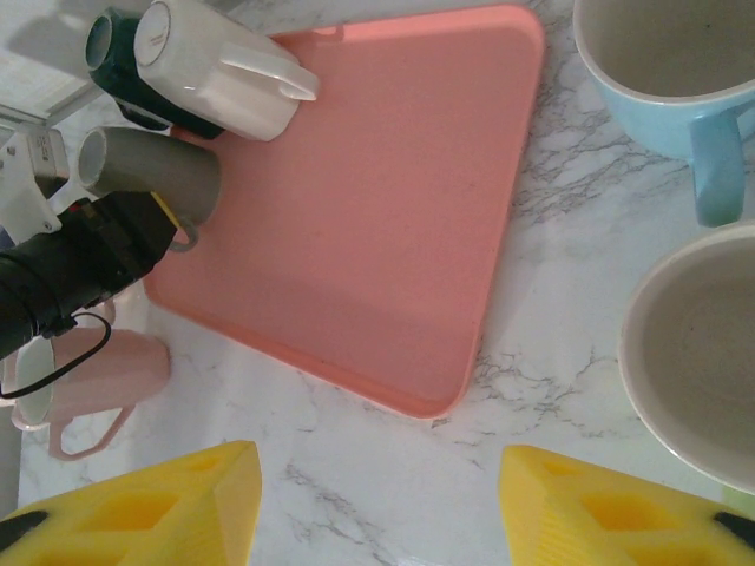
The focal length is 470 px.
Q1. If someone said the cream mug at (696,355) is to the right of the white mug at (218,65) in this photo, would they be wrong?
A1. No.

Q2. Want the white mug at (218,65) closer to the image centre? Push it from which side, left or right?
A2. Left.

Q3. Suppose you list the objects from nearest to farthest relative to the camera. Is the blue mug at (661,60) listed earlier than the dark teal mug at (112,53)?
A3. Yes.

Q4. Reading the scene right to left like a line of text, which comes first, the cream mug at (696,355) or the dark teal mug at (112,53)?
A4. The cream mug.

